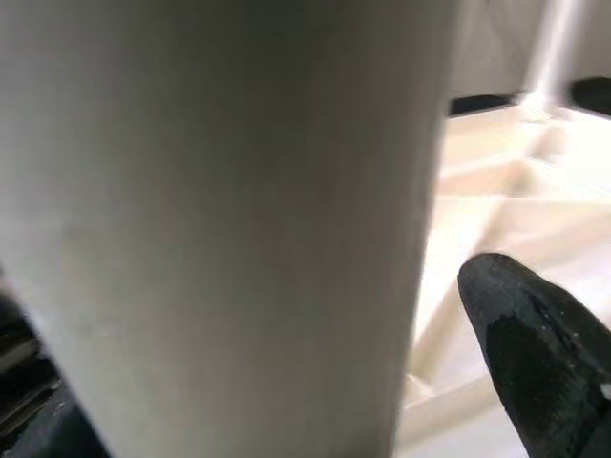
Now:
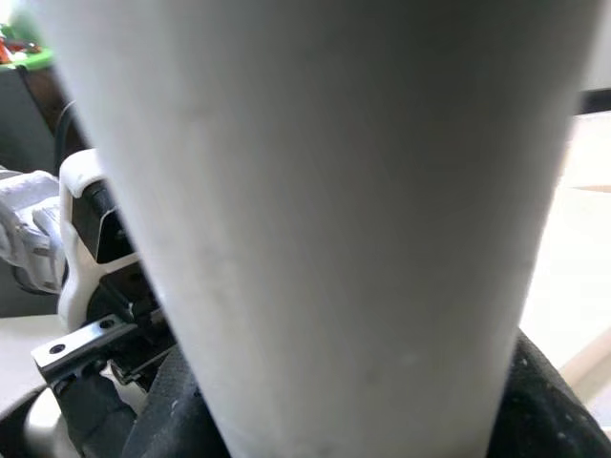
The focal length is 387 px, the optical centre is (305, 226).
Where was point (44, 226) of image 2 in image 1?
out of view
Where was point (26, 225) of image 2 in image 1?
out of view
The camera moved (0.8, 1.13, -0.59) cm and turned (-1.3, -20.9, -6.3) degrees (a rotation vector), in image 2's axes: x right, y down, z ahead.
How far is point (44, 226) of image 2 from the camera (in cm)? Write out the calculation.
In image 1: out of view, so can't triangulate
Estimated depth ≈ 21.8 cm
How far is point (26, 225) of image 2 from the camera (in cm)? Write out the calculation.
In image 1: out of view, so can't triangulate
Estimated depth ≈ 22.4 cm
